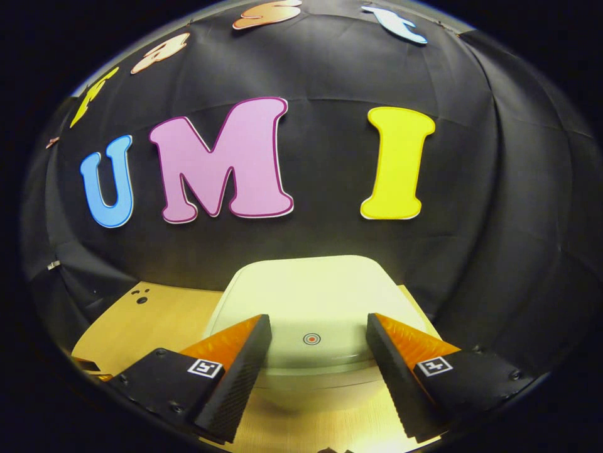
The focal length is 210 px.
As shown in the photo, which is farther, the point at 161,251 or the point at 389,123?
the point at 161,251

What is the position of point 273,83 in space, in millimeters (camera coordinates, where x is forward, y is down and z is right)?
(323, -346, -67)

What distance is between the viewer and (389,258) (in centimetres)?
53.0

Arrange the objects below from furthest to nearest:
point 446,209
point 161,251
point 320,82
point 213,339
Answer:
point 161,251 → point 446,209 → point 320,82 → point 213,339

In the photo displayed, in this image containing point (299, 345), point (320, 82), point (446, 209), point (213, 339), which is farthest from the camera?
point (446, 209)

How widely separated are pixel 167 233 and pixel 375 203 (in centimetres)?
57.5

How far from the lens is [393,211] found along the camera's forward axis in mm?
449

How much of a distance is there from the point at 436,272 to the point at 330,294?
1.780 ft

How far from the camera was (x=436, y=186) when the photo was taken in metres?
0.412

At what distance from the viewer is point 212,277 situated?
0.603 meters

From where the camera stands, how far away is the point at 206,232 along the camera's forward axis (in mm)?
496

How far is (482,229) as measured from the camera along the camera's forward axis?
1.439 feet

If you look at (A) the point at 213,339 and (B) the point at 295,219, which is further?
(B) the point at 295,219

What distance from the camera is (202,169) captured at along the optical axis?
407 mm

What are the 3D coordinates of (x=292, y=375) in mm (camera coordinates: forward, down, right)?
(114, 128, -10)

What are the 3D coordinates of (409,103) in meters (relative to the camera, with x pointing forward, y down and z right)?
(0.325, -0.320, 0.234)

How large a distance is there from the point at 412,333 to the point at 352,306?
3.56 inches

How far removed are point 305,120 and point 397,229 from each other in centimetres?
36.9

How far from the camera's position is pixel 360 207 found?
0.450m

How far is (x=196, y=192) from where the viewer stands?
43.4cm

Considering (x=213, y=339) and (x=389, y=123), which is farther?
(x=389, y=123)

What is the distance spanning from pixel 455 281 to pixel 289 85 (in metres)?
0.830

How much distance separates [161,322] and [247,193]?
573 mm
